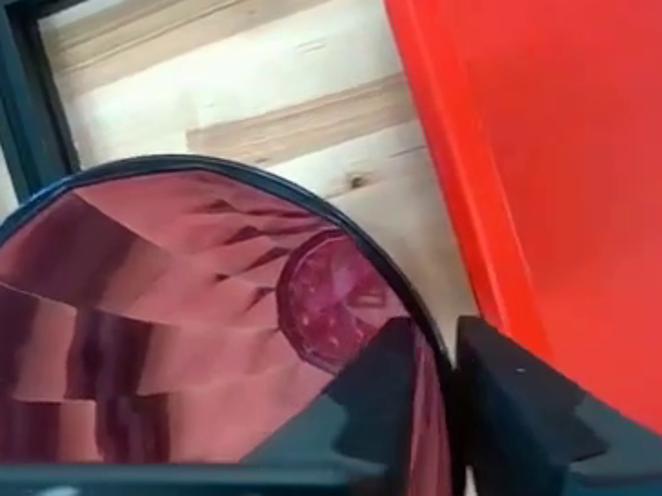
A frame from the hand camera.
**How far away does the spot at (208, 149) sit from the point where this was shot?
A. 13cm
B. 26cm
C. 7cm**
B

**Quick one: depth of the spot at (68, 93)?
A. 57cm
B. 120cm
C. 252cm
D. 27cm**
D

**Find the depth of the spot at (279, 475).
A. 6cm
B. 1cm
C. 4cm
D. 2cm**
C

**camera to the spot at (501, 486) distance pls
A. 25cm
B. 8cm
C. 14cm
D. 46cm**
B

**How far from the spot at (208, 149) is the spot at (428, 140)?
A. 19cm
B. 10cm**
B

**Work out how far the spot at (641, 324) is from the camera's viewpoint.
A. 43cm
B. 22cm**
B

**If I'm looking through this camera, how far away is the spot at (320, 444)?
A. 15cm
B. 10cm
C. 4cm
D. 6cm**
D

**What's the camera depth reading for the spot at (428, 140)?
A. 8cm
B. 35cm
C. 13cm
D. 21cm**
D

